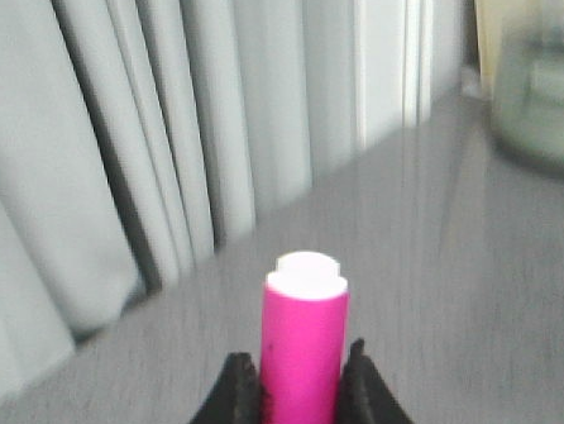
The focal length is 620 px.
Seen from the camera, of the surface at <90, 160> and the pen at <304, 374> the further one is the surface at <90, 160>.
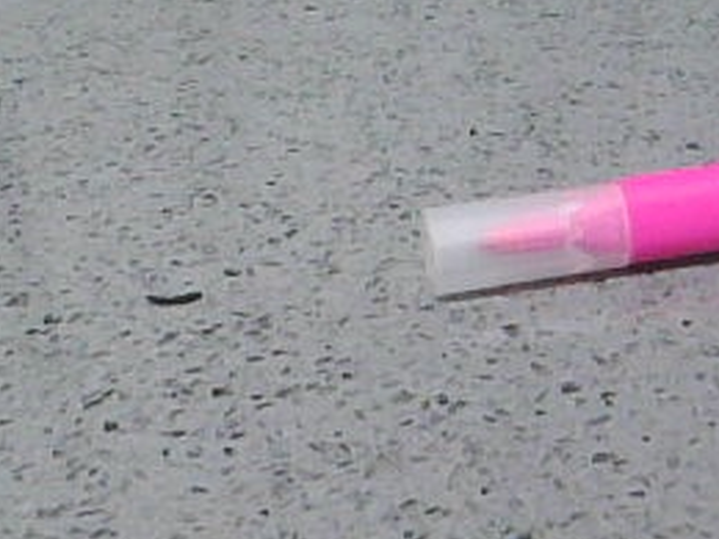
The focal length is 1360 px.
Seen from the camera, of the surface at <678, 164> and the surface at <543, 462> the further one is the surface at <678, 164>.
